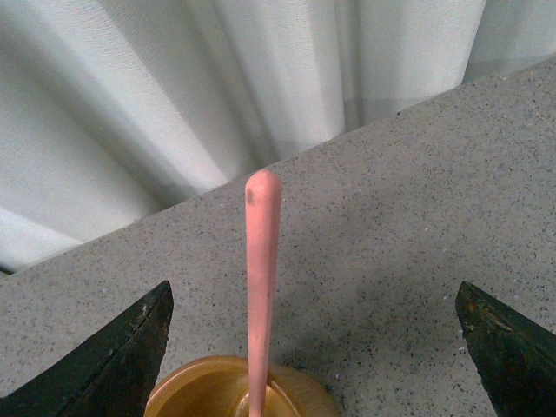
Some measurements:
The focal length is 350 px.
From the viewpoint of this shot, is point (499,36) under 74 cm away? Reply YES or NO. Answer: YES.
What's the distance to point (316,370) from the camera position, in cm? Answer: 25.5 cm.
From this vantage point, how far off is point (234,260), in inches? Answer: 12.2 in.
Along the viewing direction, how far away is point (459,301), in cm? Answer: 9.9 cm.
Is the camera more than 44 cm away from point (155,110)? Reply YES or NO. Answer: NO.
